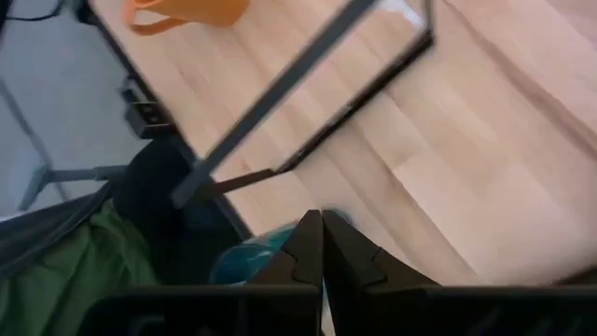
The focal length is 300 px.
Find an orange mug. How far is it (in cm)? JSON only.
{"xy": [218, 13], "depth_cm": 30.3}
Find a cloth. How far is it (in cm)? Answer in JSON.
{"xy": [98, 262], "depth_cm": 65.4}
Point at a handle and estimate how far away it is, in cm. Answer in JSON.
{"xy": [144, 29], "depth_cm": 29.6}
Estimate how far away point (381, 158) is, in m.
0.32
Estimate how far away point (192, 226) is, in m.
0.73
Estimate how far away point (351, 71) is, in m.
0.28
